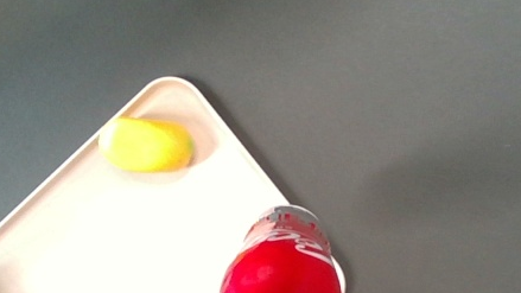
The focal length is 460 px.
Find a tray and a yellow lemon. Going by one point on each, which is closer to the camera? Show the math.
Tray: at (105, 267), depth ≈ 45.2 cm
Yellow lemon: at (139, 145), depth ≈ 38.3 cm
Depths: 38.3 < 45.2
Closer: yellow lemon
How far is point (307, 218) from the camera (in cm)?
24.7
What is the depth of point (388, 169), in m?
0.408
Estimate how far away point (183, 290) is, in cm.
44.6
